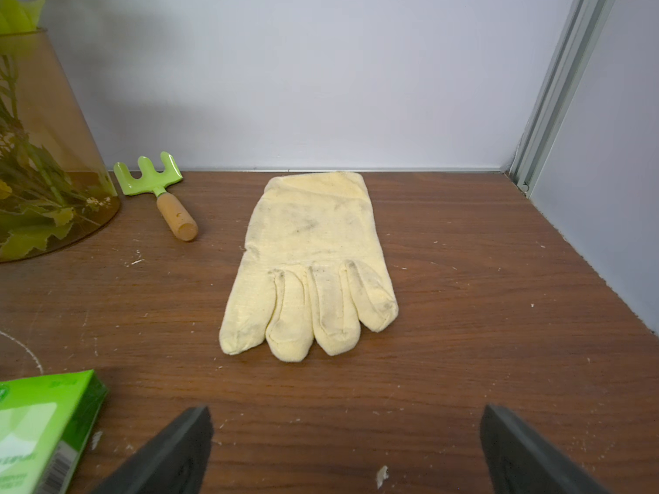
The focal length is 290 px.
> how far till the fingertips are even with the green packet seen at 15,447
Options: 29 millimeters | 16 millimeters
29 millimeters
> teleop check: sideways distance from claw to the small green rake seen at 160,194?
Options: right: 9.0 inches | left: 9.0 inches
left: 9.0 inches
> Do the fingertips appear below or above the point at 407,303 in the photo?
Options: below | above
below
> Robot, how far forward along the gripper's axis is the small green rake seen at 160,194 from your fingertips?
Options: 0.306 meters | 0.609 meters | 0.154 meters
0.306 meters
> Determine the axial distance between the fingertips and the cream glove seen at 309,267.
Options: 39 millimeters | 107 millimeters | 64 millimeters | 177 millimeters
177 millimeters
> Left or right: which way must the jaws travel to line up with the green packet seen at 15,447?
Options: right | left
left
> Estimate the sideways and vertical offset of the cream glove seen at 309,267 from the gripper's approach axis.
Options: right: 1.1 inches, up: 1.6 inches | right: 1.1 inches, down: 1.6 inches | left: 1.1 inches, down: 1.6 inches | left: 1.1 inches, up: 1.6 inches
left: 1.1 inches, down: 1.6 inches
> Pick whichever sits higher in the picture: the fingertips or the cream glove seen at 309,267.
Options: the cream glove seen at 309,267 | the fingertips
the cream glove seen at 309,267
